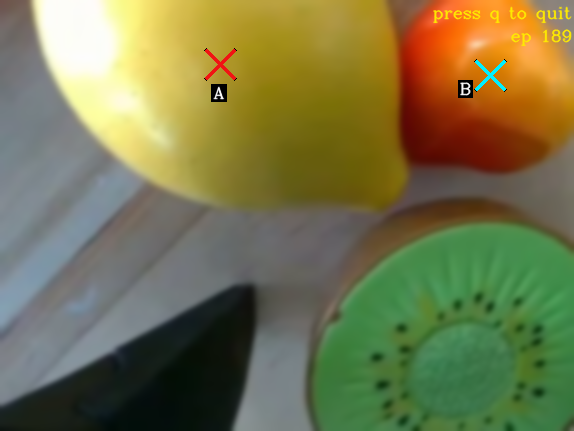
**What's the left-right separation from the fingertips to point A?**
Left 0.025 meters.

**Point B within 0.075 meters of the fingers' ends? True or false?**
True.

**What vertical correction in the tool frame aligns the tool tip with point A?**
Up 0.052 meters.

